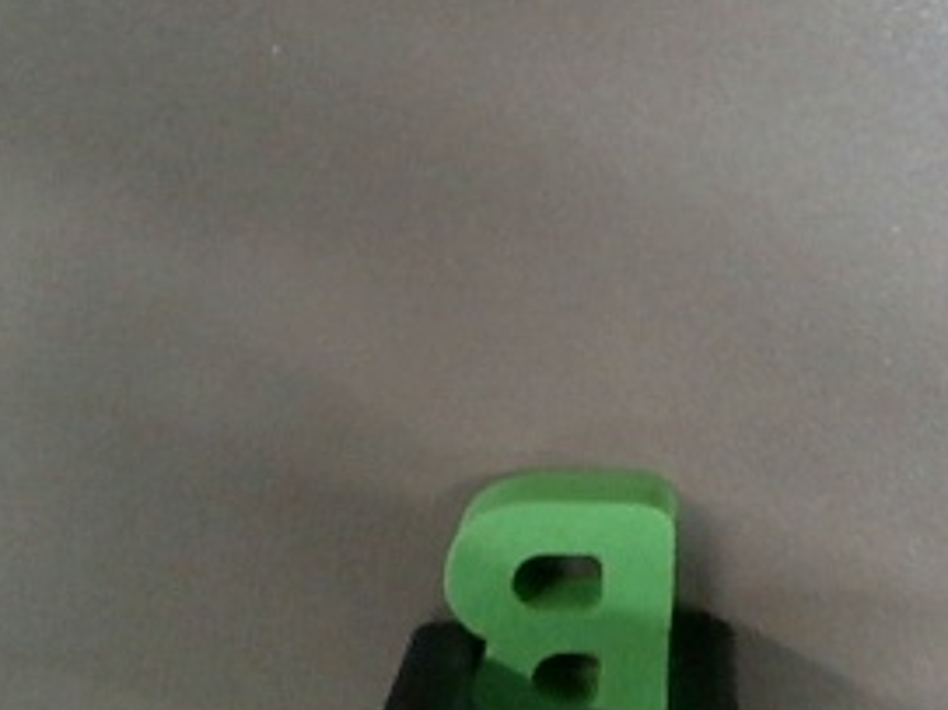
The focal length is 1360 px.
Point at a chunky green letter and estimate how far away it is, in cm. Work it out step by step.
Position in the image: (564, 557)
Endpoints: (451, 608), (668, 615)
Size in the image = sqrt((668 - 451)**2 + (615 - 608)**2) = 217 px
Real size ~ 2.3 cm
Depth = focal length * real size / size in the image = 1360 * 2.3 / 217 = 14.4 cm
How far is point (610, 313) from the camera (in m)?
0.145
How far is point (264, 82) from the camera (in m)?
0.140
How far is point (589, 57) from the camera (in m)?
0.139
